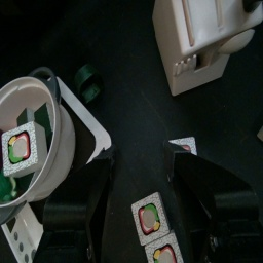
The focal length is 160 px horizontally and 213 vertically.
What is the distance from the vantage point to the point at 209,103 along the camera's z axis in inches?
8.66

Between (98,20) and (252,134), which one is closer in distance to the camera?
(252,134)

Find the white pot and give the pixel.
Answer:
[46,103]

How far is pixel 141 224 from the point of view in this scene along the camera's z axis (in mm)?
189

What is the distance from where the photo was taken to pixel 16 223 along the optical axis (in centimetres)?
21.9

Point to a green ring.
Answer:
(87, 82)

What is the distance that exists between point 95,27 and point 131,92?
12.4 cm

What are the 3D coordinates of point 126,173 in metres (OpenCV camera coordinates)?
(-0.008, 0.044, 0.221)

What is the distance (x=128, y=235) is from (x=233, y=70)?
22.1 centimetres

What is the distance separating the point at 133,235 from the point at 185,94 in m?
0.158

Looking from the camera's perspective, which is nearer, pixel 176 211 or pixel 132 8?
pixel 176 211

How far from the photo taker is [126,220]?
20.8cm

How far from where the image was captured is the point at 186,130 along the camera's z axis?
0.716 feet

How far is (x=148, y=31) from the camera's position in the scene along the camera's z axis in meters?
0.267

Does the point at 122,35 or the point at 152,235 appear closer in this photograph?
the point at 152,235

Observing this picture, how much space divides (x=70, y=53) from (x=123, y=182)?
199 millimetres

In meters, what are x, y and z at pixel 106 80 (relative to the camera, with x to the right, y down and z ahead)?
(-0.042, -0.060, 0.260)

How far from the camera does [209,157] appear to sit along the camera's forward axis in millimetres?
204

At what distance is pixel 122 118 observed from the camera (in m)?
0.240
